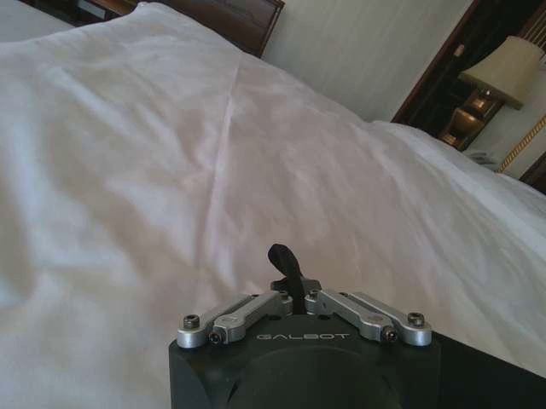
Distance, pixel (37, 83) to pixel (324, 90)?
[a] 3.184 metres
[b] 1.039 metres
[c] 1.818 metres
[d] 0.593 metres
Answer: a
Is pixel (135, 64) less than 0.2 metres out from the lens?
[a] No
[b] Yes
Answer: a
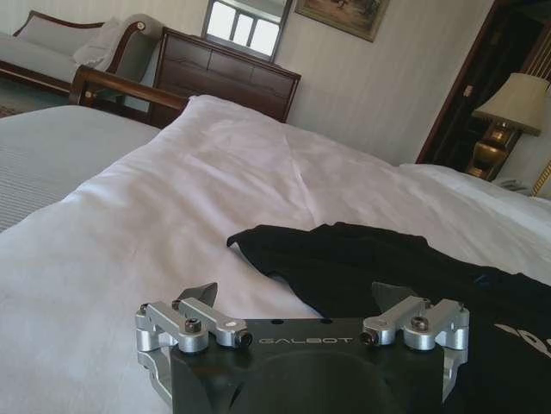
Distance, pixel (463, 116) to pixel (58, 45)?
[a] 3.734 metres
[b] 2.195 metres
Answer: a
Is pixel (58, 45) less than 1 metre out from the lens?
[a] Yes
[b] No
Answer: b
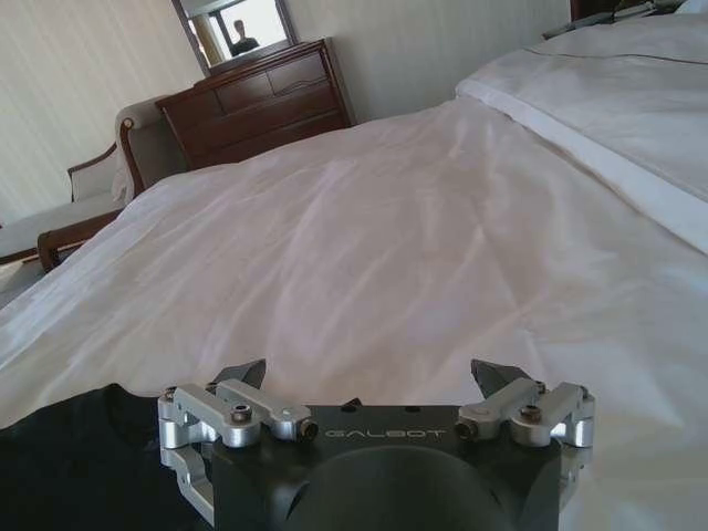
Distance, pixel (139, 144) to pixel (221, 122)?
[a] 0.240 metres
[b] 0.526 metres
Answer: b
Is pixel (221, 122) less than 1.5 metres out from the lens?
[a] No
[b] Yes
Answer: a
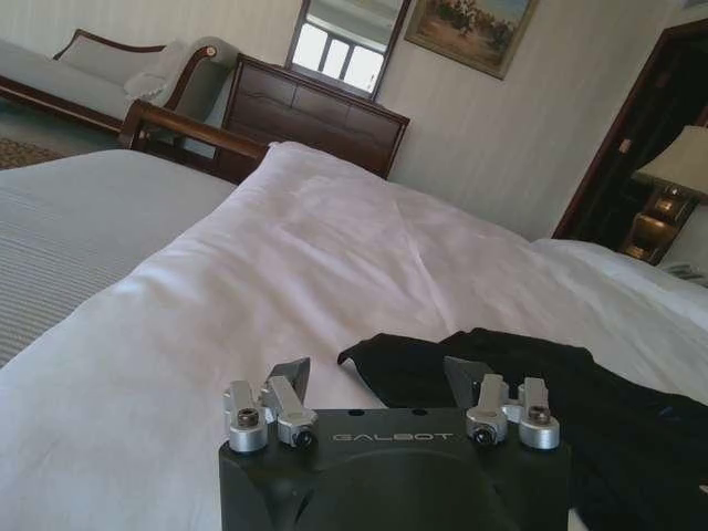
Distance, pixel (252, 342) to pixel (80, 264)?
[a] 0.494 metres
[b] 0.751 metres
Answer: a
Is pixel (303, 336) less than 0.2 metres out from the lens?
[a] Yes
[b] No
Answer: b
